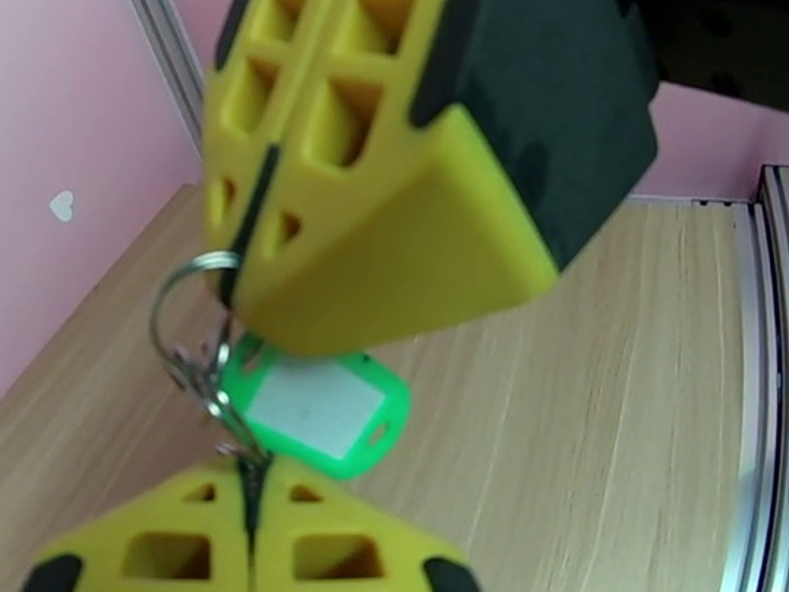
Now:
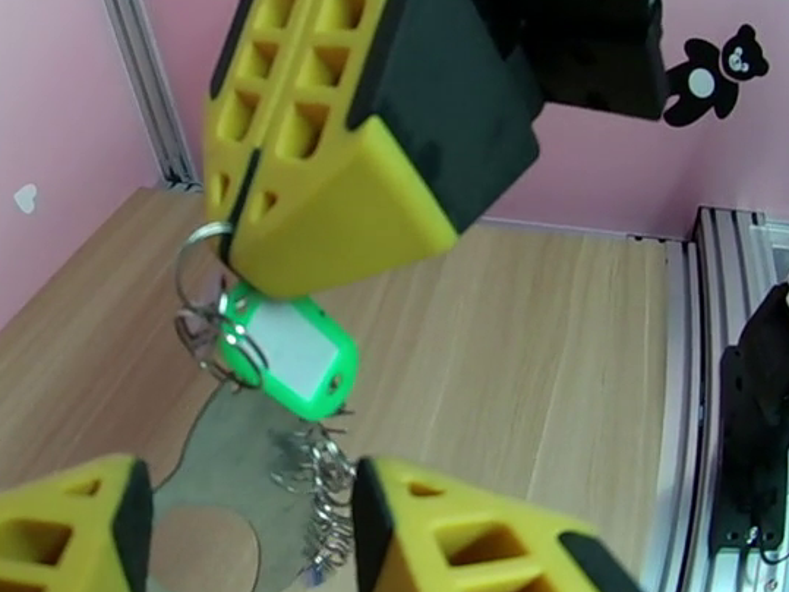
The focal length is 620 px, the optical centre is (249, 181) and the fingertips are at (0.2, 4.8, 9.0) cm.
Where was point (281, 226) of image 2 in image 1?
[307, 266]
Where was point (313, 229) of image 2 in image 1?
[357, 270]
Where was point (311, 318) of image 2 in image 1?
[350, 366]
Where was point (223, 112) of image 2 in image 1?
[230, 89]
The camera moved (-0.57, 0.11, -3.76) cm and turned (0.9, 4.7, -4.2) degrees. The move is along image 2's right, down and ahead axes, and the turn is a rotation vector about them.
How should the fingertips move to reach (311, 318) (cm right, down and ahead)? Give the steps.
Match in image 1: (350, 366)
Lens distortion: small
Corrected for the turn = (350, 366) rotated by (-0.9, -4.7, 4.2) degrees = (285, 380)
Parallax in y = 380 - 318 = 62 px
Pixels from centre = 380 - 181 = 199 px
Depth = (focal length × move down - pixels from centre × move ahead) / parallax = (620 × 0.11 - 199 × (-3.76)) / 62 = (68.2 - (-748.24)) / 62 = 816.44 / 62 = 13.2 cm
Right of the camera = (x - centre x) × depth / focal length = (311 - 249) × 13.2 / 620 = 1.3 cm
Down from the camera = (y - centre y) × depth / focal length = (318 - 181) × 13.2 / 620 = 2.9 cm
From the fingertips = (right, down, depth) - fingertips = (1.3, 2.9, 13.2) - (0.2, 4.8, 9.0) = (1.1, -1.9, 4.2) cm
If I closed now, would that point be between the fingertips? no
